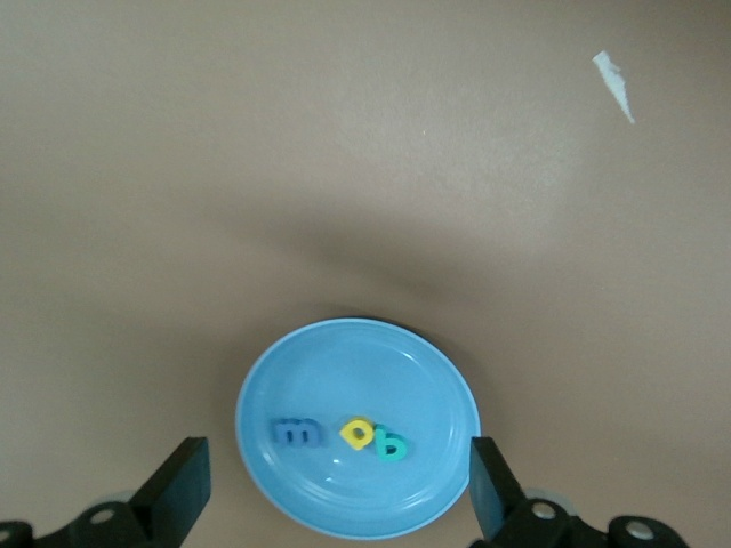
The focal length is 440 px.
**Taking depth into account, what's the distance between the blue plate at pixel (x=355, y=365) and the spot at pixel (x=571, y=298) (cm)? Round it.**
18

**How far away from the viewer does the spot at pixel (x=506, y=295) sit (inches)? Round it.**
14

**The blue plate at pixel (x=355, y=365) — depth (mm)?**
363

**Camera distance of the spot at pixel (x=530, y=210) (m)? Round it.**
0.33

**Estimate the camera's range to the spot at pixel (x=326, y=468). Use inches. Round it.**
15

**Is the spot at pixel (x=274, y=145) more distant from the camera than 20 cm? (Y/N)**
Y.

